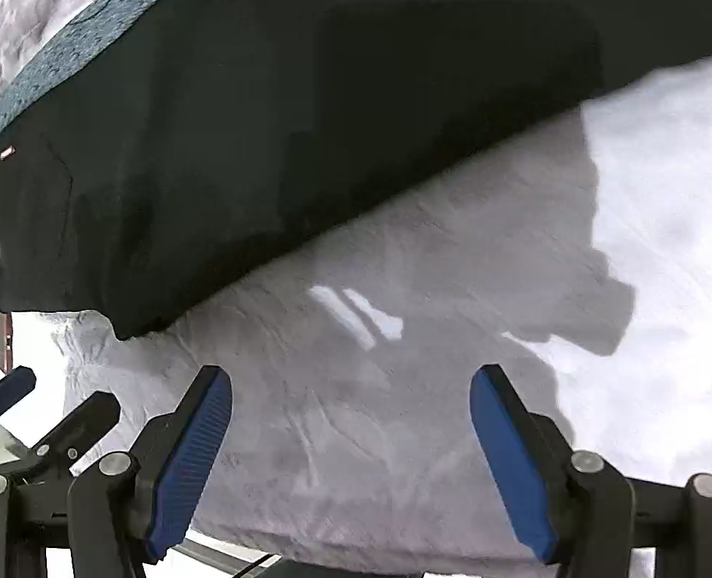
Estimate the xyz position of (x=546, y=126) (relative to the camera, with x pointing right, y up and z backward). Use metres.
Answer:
(0.066, 0.056, -0.138)

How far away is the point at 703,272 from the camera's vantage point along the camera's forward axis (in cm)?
11.8

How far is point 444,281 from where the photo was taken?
16.0 cm

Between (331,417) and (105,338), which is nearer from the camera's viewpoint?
(331,417)

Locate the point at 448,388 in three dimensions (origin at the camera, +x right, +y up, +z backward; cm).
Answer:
(3.4, -3.8, -16.3)

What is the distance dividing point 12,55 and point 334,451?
0.399m

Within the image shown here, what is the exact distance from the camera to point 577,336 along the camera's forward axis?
0.141 meters

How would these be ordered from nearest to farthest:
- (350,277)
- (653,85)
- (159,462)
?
(159,462) → (653,85) → (350,277)

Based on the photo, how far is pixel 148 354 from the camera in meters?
0.236

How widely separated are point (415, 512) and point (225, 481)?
0.105 m

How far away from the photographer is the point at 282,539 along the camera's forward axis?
0.204 meters

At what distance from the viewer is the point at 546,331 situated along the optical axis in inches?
5.74

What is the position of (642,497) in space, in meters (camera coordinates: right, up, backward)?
(0.057, -0.043, -0.069)

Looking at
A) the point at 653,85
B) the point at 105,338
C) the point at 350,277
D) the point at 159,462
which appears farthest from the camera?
the point at 105,338

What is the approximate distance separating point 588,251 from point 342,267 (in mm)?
93

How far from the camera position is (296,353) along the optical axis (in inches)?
7.49

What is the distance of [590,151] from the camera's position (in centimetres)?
13.3

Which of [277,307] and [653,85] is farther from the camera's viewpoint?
[277,307]

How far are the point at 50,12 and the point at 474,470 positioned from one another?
41.6cm

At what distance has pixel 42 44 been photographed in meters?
0.257

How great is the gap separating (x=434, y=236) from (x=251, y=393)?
4.42 inches

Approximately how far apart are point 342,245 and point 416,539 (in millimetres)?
130

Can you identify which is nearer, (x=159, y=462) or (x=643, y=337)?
(x=159, y=462)
